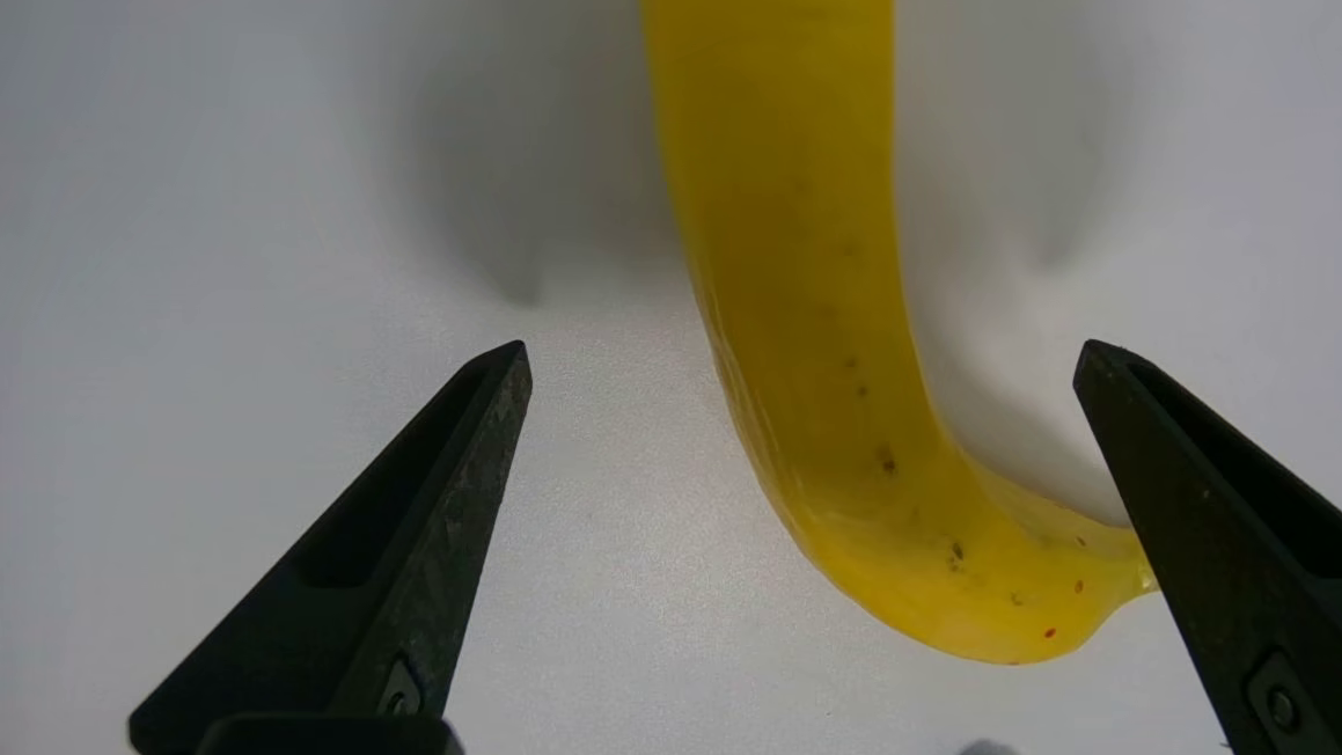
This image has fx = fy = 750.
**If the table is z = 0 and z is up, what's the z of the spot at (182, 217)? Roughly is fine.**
About 0 cm

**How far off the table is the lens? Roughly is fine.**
About 14 cm

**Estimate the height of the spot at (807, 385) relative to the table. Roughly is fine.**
About 4 cm

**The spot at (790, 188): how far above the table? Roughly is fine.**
About 4 cm

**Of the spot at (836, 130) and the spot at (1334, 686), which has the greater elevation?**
The spot at (1334, 686)

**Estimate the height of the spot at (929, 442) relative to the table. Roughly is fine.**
About 3 cm

